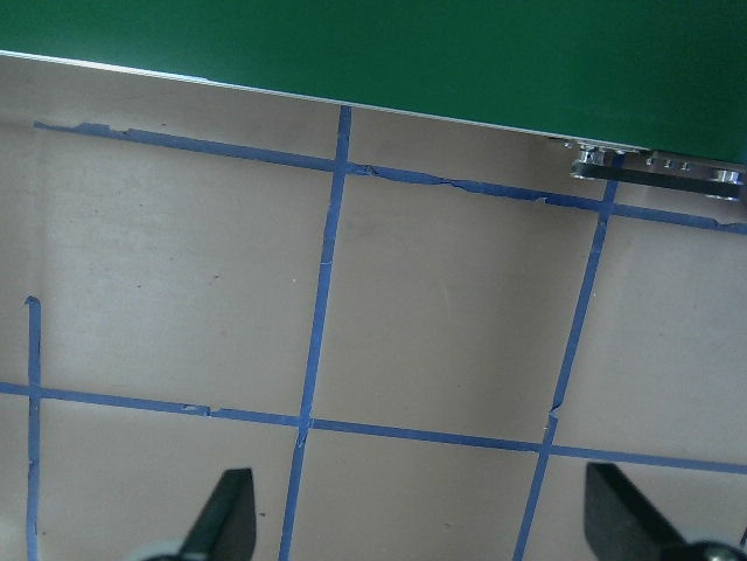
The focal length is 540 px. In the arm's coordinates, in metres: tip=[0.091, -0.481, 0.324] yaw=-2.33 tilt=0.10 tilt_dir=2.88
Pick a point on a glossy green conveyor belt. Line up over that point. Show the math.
Glossy green conveyor belt: pixel (649, 75)
Spot straight below the gripper: (373, 281)
Error right in the picture ≈ 0.197 m
Error up in the picture ≈ 0.158 m
Picture right, in the arm's axes = (cos(yaw), sin(yaw)) = (cos(-2.33), sin(-2.33)) = (-0.688, -0.725)
Picture up, in the arm's axes = (-sin(yaw), cos(yaw)) = (0.725, -0.688)
Move = error right × picture right + error up × picture up = 0.197 × (-0.688, -0.725) + 0.158 × (0.725, -0.688) = (-0.021, -0.252) m
Goal = tip + move = (0.091, -0.481) + (-0.021, -0.252) = (0.070, -0.733) m
Length of the move = √((-0.021)² + (-0.252)²) = 0.253 m
Lined up before the move (within 0.02 m)? 0.253 ≥ 0.02, so no
